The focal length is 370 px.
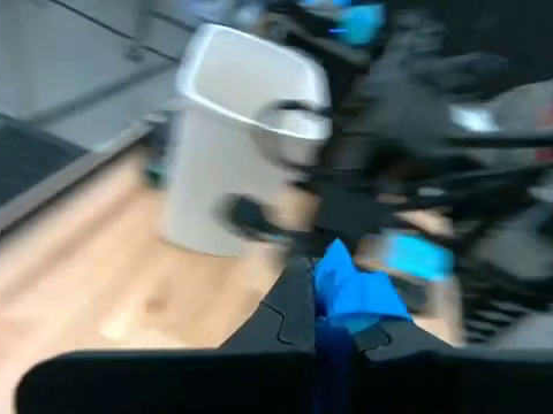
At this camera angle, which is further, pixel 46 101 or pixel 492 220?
pixel 46 101

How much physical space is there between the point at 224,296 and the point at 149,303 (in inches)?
4.36

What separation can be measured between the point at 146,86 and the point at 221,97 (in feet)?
6.837

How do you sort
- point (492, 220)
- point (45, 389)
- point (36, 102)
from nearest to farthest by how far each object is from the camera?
point (45, 389) < point (492, 220) < point (36, 102)

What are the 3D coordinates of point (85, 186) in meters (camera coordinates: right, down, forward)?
(-0.322, -0.034, 0.632)

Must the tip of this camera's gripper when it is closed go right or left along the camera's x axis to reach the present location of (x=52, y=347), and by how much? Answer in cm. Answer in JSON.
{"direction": "left", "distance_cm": 27.6}

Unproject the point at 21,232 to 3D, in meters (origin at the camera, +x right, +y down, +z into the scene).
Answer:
(-0.362, 0.037, 0.529)

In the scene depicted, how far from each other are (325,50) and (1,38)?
218.7cm

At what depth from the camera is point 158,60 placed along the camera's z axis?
9.015ft

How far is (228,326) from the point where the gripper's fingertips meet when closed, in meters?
0.464

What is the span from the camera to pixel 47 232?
544mm

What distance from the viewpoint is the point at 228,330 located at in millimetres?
535

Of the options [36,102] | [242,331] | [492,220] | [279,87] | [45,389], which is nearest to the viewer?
[45,389]

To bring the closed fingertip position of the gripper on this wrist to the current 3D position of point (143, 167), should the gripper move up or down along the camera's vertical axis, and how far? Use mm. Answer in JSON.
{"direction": "up", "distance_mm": 96}

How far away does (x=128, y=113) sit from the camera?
2172mm

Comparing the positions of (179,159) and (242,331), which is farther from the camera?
(179,159)

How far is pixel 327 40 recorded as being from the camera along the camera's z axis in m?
1.004

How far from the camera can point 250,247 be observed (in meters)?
0.666

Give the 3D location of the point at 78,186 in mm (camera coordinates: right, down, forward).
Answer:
(-331, -34, 627)

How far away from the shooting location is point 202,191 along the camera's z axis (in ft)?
1.712

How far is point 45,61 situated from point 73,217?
82.83 inches

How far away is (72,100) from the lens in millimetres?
2035

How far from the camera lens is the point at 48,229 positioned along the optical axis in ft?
1.798

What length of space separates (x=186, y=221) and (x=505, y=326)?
30.99 inches

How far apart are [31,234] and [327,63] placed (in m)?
0.805

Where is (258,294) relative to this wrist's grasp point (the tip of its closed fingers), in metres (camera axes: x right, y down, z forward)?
(-0.040, 0.121, 0.490)

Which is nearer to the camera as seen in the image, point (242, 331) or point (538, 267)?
point (242, 331)
